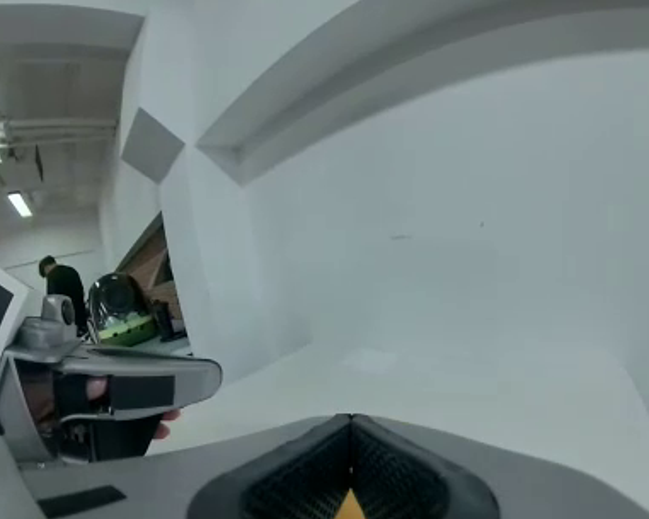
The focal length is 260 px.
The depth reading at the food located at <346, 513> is 18.1cm.
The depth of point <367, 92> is 55.0cm.
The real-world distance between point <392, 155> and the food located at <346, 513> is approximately 60.3cm.
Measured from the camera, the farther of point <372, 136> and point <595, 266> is point <372, 136>.
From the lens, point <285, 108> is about 72.4cm away.
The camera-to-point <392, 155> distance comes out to 53.2cm.
